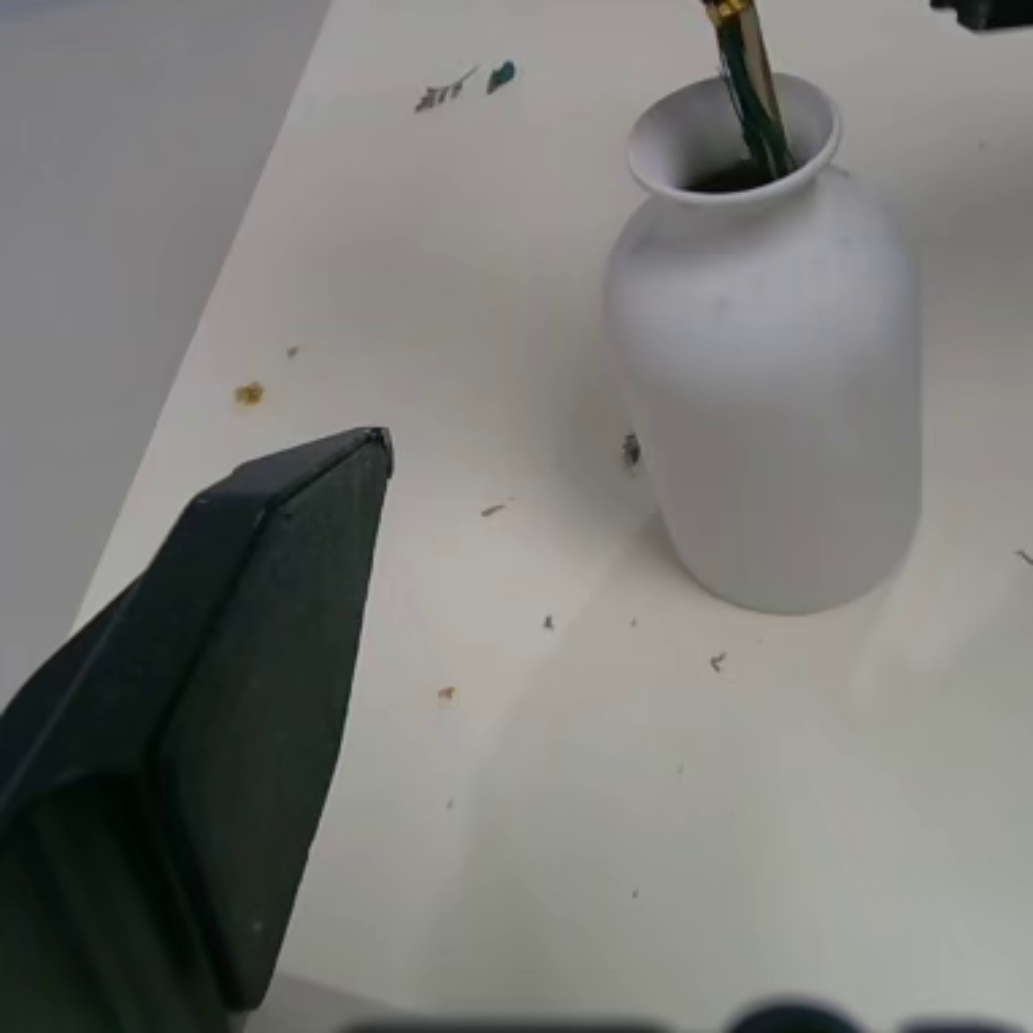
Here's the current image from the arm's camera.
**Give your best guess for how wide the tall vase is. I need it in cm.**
approximately 7.2cm

